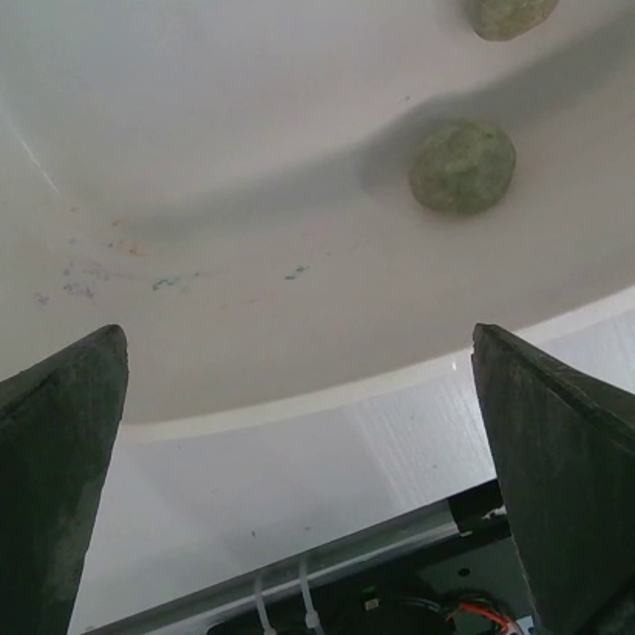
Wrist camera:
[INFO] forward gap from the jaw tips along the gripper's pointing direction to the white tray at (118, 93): 94 millimeters
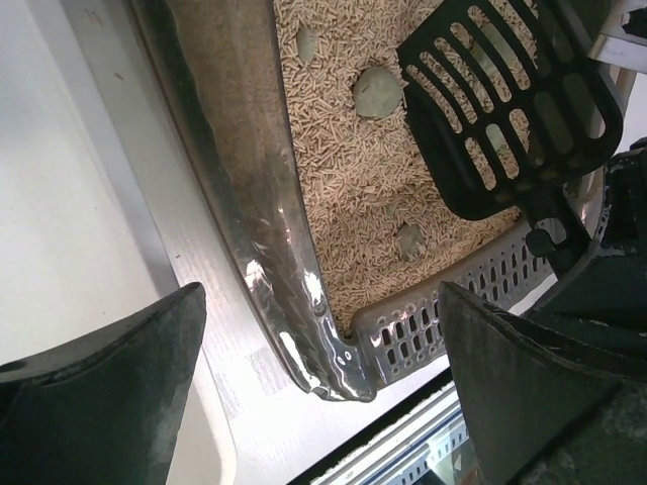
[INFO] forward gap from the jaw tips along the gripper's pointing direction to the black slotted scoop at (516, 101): 102 millimeters
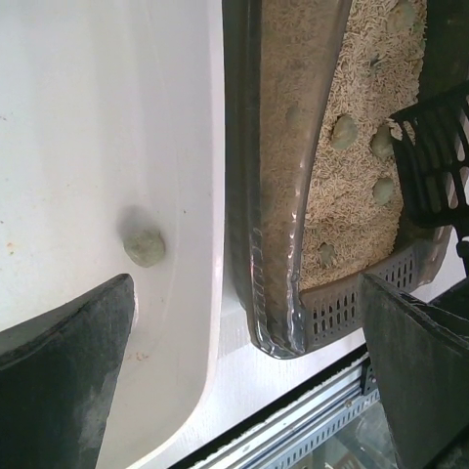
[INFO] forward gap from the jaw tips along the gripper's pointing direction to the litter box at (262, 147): 116 millimeters
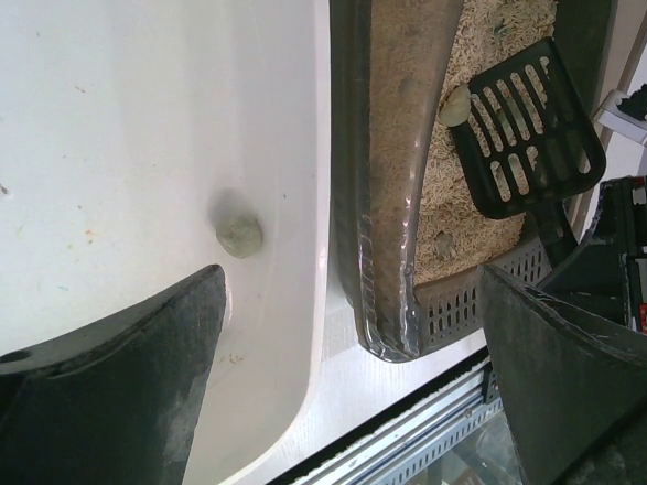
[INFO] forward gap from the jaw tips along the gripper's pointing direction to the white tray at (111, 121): 105 millimeters
